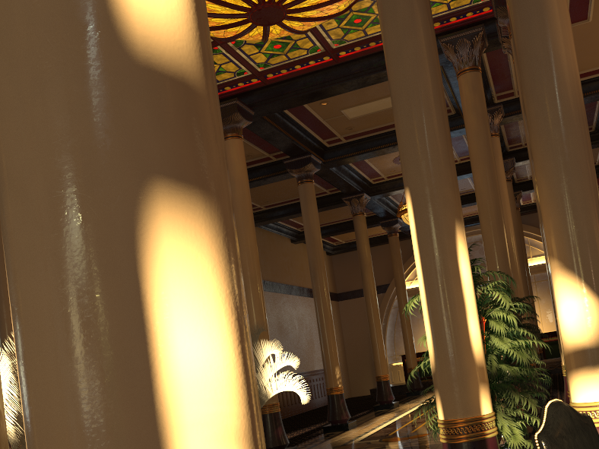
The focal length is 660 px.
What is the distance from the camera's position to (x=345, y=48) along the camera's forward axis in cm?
1064

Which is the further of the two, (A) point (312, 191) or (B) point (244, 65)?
(A) point (312, 191)

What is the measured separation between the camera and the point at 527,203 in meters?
24.2

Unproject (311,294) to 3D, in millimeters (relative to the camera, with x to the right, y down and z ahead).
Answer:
(465, 2576, 24360)

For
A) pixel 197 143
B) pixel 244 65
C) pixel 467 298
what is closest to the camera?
pixel 197 143

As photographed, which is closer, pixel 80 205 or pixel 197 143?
pixel 80 205

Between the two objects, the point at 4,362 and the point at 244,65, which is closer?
the point at 4,362

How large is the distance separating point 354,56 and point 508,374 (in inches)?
291

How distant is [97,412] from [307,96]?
1096 cm

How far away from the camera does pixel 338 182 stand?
16894mm

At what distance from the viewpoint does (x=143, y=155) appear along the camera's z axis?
0.95 metres

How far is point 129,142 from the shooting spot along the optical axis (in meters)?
0.95

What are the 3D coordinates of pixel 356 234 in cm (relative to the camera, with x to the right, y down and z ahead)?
(155, 28, 1820)

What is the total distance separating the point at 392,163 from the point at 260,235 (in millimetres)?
5770

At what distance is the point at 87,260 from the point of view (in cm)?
90

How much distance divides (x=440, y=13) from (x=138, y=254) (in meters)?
9.90

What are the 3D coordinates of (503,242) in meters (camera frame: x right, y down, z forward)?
(2.95, 0.25, 9.47)

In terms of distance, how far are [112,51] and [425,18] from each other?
383 cm

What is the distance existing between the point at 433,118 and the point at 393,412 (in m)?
12.6

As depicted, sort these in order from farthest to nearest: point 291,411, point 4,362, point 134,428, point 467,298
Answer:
point 291,411 > point 4,362 > point 467,298 > point 134,428

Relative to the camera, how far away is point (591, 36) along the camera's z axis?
11473 millimetres

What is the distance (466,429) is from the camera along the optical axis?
3.89m

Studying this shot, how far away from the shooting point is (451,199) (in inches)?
166
